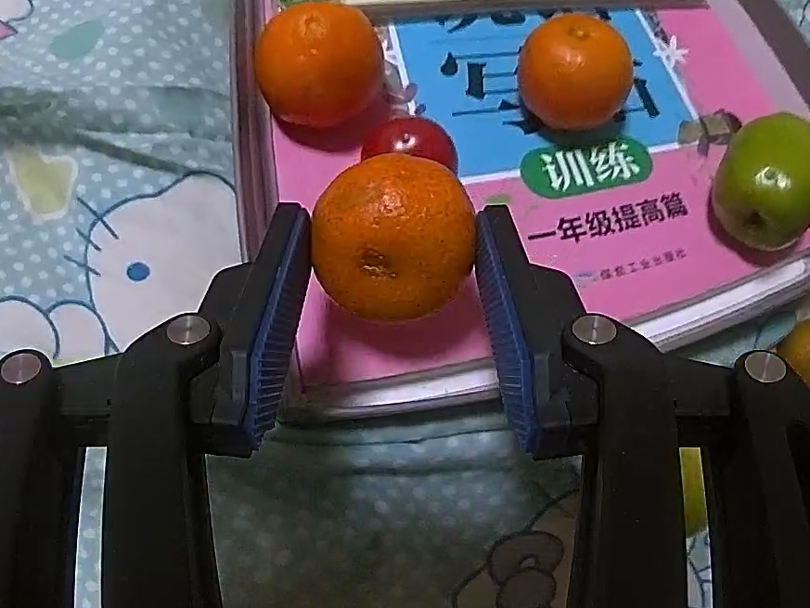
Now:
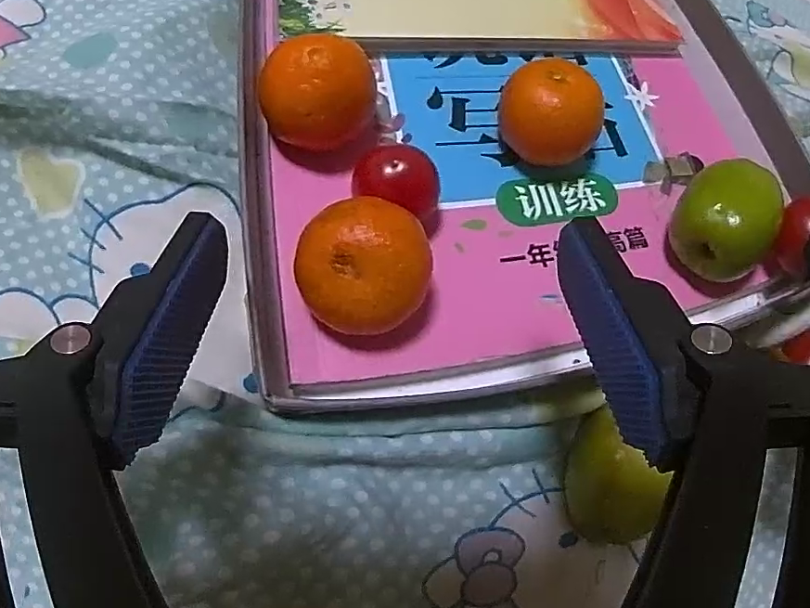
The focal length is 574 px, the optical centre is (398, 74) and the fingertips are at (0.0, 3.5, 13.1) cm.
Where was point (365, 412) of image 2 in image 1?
[382, 418]
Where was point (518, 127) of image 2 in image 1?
[540, 90]
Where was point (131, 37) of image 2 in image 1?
[119, 22]
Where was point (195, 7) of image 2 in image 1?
out of view
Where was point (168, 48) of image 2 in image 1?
[159, 30]
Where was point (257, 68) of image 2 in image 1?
[254, 43]
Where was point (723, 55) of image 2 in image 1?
[753, 3]
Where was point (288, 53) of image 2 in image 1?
[284, 24]
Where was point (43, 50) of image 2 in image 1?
[30, 44]
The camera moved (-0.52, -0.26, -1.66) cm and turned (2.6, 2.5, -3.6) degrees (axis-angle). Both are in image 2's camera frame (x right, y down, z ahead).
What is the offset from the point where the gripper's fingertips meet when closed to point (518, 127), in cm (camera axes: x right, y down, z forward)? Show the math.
Same point in image 1: (540, 90)
Lens distortion: small
Without the rotation = (540, 90) rotated by (-2.6, -2.5, 3.6) degrees = (512, 124)
Disparity in x = 512 - 518 = -6 px, too small to triangulate
Depth: about 20.0 cm
Right of the camera = (x - centre x) * depth / focal length = (518 - 398) * 20.0 / 574 = 4.2 cm
Down from the camera = (y - centre y) * depth / focal length = (127 - 74) * 20.0 / 574 = 1.8 cm
Offset = (right, down, depth) - fingertips = (4.2, 1.8, 20.0) - (0.0, 3.5, 13.1) = (4.2, -1.7, 6.9) cm
Between the fingers? no
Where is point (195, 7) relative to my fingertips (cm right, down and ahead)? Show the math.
Same point in image 1: out of view, so can't triangulate
Depth: about 22.0 cm
Right of the camera: about -8.2 cm
Down from the camera: about -2.7 cm
Offset = (right, down, depth) - fingertips = (-8.2, -2.7, 22.0) - (0.0, 3.5, 13.1) = (-8.2, -6.2, 8.9) cm
Between the fingers? no
